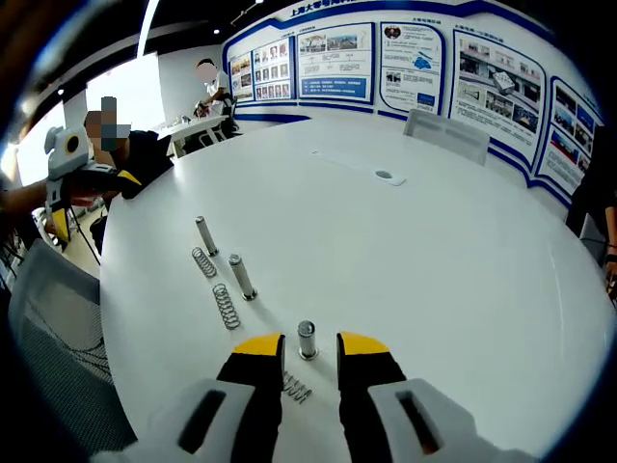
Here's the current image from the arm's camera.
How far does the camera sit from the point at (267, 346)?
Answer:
8.7 cm
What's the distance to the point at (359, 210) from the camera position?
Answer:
31.9 cm
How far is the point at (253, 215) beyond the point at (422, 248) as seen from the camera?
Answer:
6.0 cm
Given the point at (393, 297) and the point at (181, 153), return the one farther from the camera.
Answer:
the point at (181, 153)
